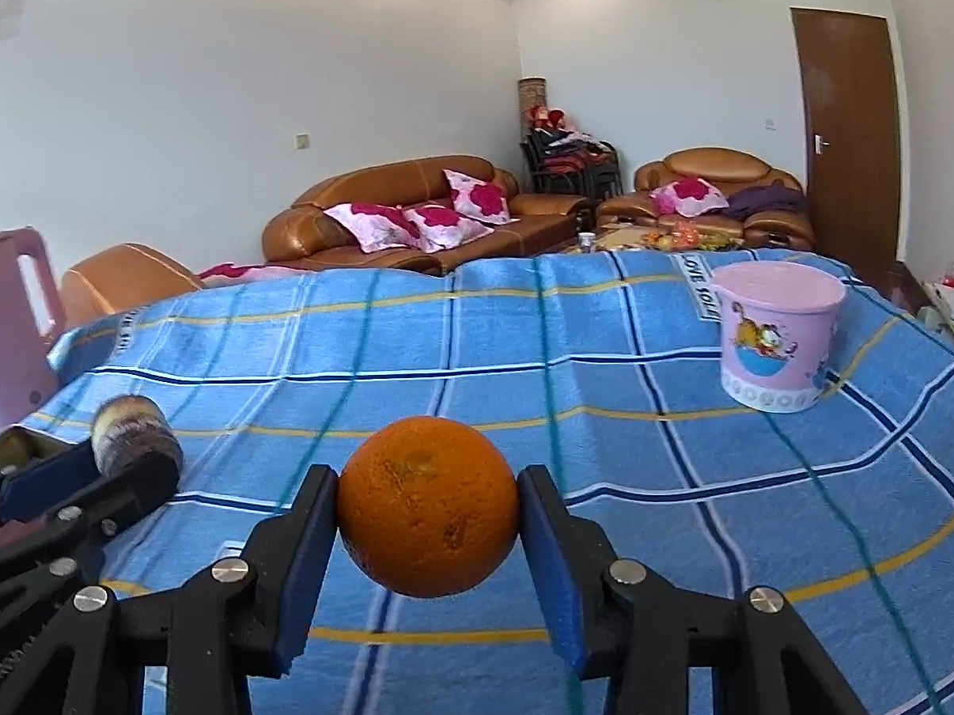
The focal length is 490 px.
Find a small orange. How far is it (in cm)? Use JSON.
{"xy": [425, 504], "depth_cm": 10.2}
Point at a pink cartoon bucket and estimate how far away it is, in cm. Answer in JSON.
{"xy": [781, 308], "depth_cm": 23.9}
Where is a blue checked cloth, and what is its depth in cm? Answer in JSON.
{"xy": [420, 714], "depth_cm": 14.0}
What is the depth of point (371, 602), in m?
0.195
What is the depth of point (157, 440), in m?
0.147
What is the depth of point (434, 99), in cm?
333.0
